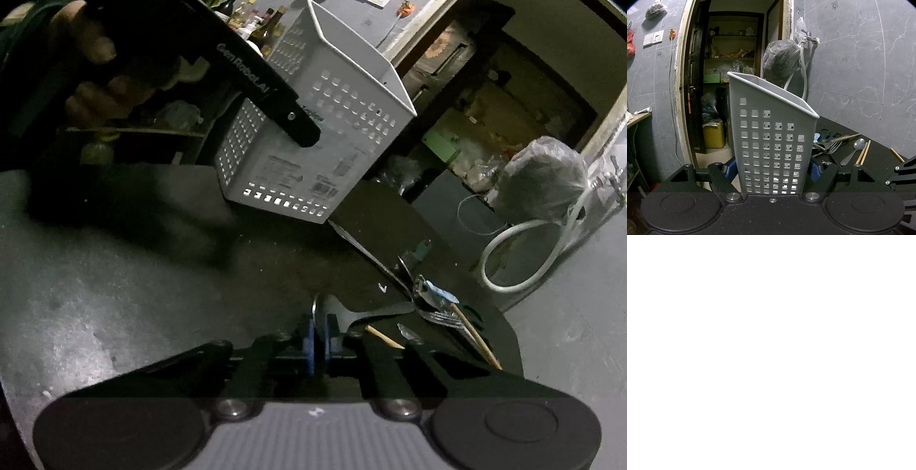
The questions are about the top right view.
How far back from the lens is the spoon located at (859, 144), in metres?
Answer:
0.356 metres
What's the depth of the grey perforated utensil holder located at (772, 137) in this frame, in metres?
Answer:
0.105 metres
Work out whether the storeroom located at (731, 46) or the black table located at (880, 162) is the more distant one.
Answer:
The storeroom
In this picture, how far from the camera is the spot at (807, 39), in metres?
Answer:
0.682 metres
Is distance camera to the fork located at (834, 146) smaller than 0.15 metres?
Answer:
No
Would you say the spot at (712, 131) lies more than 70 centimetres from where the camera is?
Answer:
Yes
